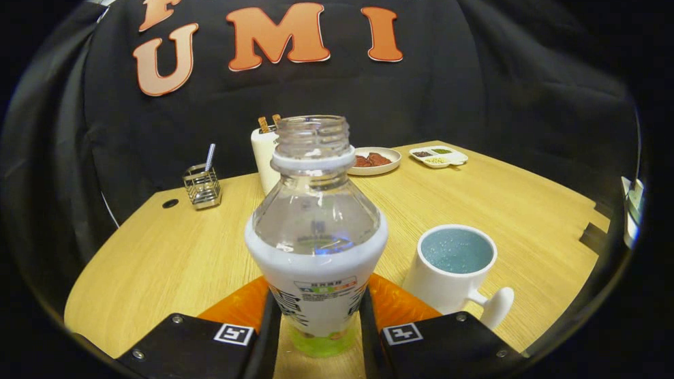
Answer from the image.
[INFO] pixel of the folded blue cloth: Folded blue cloth not found
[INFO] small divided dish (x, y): (438, 157)
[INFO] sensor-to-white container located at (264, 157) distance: 15.8 in
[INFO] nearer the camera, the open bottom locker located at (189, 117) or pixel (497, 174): Not in view
